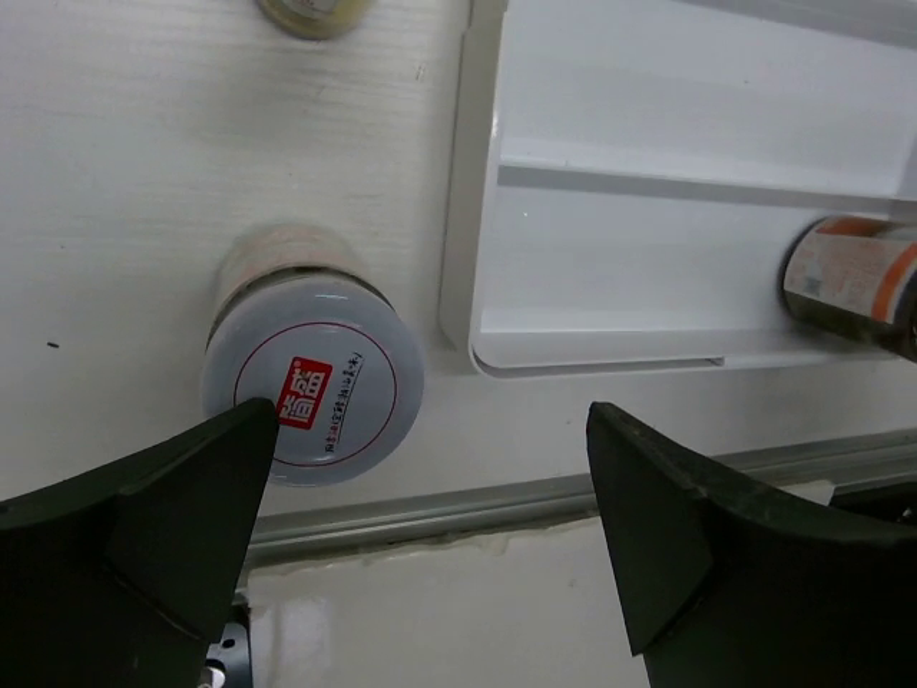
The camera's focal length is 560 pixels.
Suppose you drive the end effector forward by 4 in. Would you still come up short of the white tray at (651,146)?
Yes.
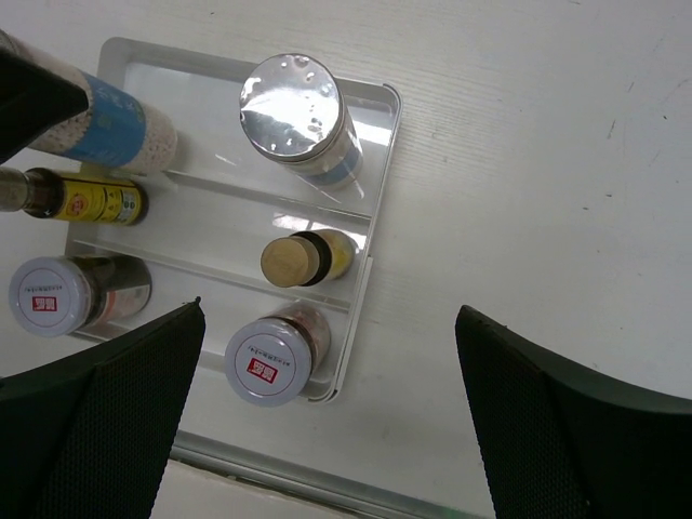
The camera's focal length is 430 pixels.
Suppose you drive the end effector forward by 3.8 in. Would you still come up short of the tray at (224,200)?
Yes.
